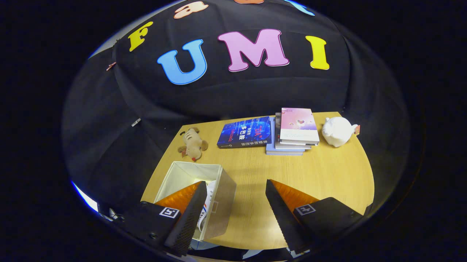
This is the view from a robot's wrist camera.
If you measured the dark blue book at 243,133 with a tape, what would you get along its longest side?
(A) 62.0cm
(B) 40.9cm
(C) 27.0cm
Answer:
(C)
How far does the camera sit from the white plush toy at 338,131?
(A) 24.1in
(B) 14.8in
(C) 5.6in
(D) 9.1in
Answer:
(B)
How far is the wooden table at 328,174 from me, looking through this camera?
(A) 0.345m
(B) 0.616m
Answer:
(A)
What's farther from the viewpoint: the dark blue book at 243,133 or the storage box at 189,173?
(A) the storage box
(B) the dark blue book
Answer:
(B)
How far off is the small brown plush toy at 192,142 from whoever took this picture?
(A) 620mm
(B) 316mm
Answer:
(A)
